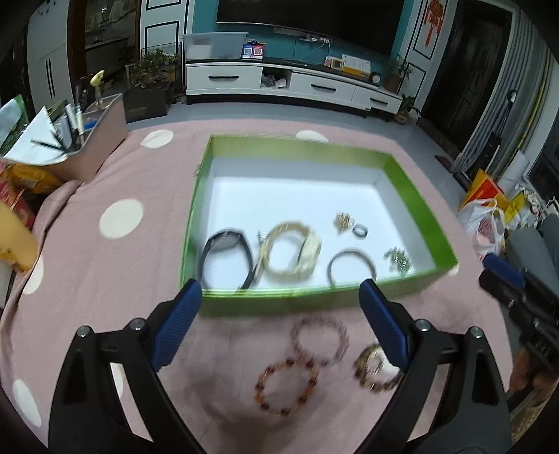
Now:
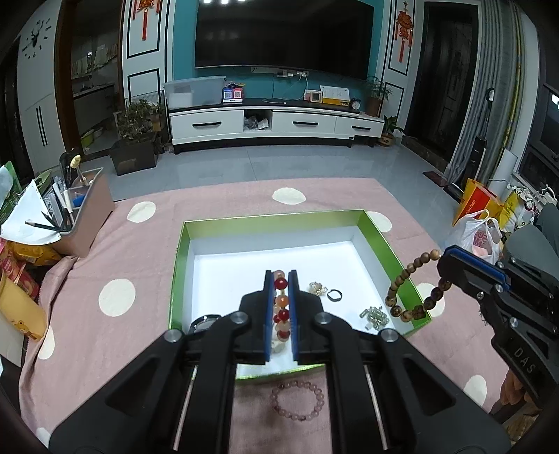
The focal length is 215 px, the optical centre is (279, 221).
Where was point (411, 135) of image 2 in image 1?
[427, 118]
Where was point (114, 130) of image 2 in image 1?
[125, 81]
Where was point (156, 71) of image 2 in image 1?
[176, 23]
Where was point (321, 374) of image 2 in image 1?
[346, 311]
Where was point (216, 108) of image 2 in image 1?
[235, 62]
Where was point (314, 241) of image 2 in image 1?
[340, 178]
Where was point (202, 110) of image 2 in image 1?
[220, 63]
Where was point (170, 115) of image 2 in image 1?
[187, 66]
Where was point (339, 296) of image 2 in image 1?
[364, 233]
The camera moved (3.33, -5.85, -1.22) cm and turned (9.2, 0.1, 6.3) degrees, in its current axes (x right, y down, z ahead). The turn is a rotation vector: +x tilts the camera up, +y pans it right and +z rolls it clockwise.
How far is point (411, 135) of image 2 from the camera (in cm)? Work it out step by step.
Match in image 1: (427, 118)
Lens distortion: too large to triangulate
Depth by eye ≈ 236.6 cm
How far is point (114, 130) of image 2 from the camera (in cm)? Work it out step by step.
Match in image 1: (125, 81)
Lens distortion: too large to triangulate
Depth by eye ≈ 238.9 cm
